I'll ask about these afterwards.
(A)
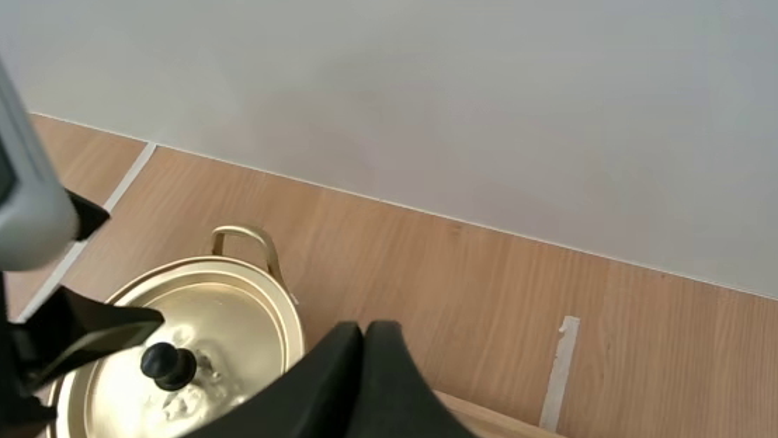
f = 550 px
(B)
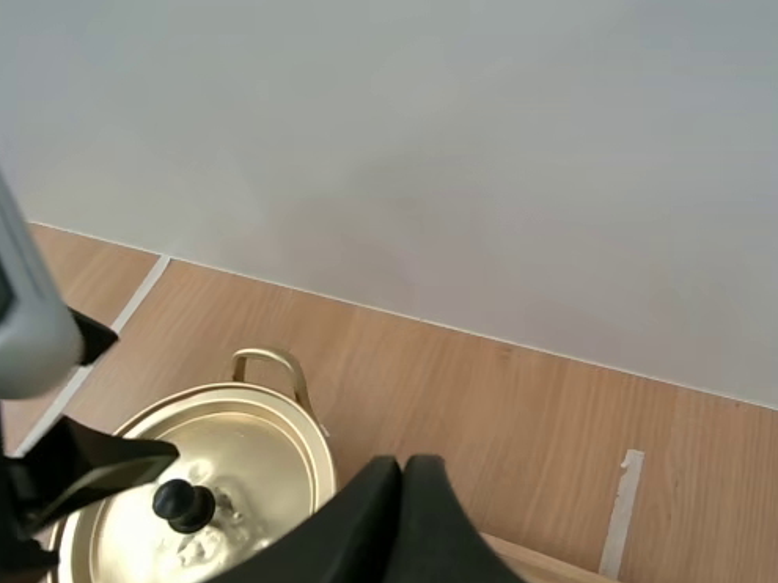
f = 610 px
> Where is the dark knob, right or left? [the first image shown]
Left.
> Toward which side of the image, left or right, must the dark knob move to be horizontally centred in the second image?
Right.
